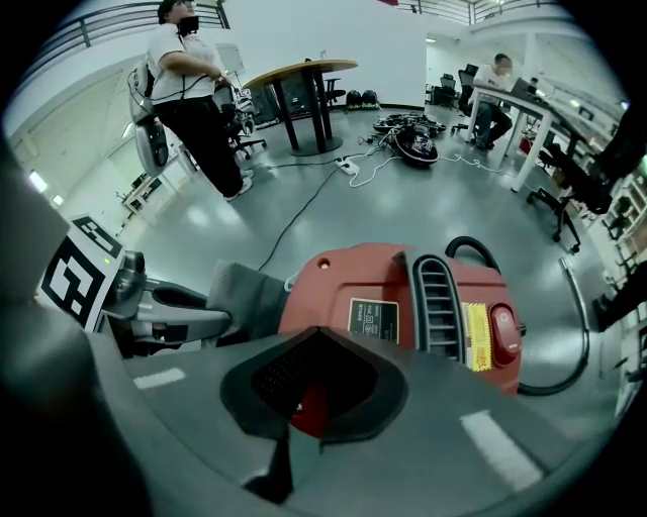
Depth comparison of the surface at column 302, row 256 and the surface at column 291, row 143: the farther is the surface at column 291, row 143.
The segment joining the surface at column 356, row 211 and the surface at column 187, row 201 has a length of 182.4 cm.
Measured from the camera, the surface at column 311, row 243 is 68.9 cm away.
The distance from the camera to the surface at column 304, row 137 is 159.1 cm.
